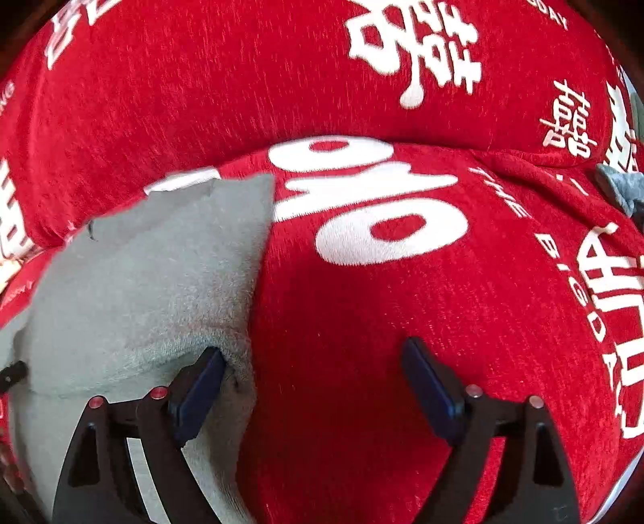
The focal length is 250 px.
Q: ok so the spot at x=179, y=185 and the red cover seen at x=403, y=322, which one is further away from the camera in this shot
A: the spot at x=179, y=185
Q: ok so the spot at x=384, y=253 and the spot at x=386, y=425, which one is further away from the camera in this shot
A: the spot at x=384, y=253
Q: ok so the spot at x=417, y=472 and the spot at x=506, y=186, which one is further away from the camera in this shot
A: the spot at x=506, y=186
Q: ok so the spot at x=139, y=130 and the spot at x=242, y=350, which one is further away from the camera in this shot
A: the spot at x=139, y=130
